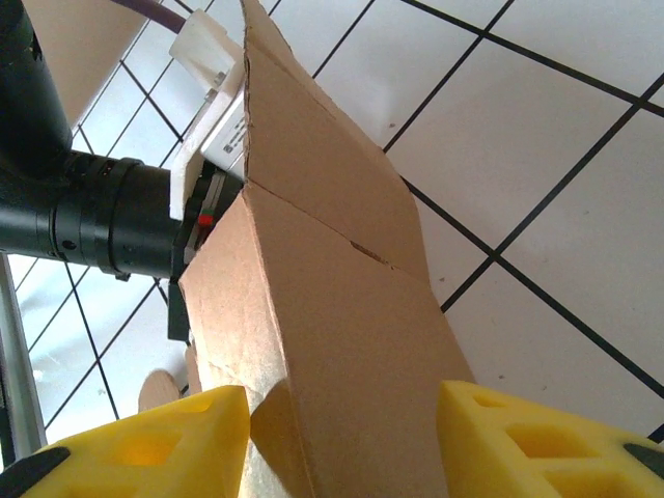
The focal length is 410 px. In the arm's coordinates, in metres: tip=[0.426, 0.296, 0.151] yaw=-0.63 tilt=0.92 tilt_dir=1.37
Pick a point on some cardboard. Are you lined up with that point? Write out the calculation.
Cardboard: at (314, 313)
Where the gripper would land if lowered vertically: (340, 404)
Offset right in the picture ≈ -0.005 m
Offset up in the picture ≈ 0.021 m
Picture right, in the arm's axes = (cos(yaw), sin(yaw)) = (cos(-0.63), sin(-0.63)) = (0.808, -0.589)
Picture up, in the arm's axes = (-sin(yaw), cos(yaw)) = (0.589, 0.808)
Move = offset right × picture right + offset up × picture up = -0.005 × (0.808, -0.589) + 0.021 × (0.589, 0.808) = (0.008, 0.020) m
New position = tip + move = (0.426, 0.296) + (0.008, 0.020) = (0.434, 0.316) m
Length of the move = √(0.008² + 0.020²) = 0.022 m
Lined up (within 0.02 m)? 0.022 ≥ 0.02, so no
